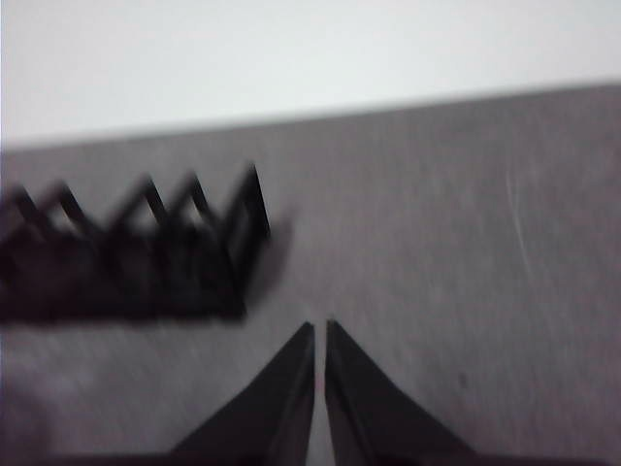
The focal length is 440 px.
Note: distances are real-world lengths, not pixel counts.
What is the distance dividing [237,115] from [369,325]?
1.646 feet

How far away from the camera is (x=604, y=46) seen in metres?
0.608

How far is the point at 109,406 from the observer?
10.73 inches

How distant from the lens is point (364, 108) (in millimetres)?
680

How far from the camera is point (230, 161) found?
593 mm

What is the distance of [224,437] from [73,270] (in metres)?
0.337

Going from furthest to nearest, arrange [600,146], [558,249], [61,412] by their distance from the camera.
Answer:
1. [600,146]
2. [558,249]
3. [61,412]

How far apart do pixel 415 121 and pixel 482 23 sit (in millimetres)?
158

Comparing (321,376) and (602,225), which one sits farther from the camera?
(602,225)

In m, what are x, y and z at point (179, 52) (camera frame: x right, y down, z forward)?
(-0.210, -0.272, 0.669)

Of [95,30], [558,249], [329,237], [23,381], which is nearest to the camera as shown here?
[23,381]

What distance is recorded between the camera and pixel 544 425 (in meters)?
0.233

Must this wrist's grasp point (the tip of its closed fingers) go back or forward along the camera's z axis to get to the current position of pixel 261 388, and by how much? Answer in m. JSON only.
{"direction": "back", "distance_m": 0.038}

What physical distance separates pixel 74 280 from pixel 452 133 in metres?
0.465

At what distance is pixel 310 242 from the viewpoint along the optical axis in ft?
1.297

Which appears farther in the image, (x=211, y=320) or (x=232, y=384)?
(x=211, y=320)

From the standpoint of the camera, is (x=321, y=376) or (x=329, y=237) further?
(x=329, y=237)

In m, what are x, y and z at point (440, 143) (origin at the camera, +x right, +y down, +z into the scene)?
(0.153, -0.111, 0.552)

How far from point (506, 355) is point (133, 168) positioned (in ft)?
1.780

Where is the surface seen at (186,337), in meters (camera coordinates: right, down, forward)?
(-0.094, 0.076, 0.315)

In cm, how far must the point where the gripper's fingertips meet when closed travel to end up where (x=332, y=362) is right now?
2.4

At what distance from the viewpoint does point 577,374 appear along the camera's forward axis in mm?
256

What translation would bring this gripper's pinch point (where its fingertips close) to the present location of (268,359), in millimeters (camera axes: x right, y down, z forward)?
(-34, 55, 166)

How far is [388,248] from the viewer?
376 mm

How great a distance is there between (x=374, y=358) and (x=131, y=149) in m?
0.575

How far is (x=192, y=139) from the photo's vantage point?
70.2cm

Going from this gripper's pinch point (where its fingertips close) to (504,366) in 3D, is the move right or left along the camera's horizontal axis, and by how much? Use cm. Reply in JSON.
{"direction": "right", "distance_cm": 11.1}
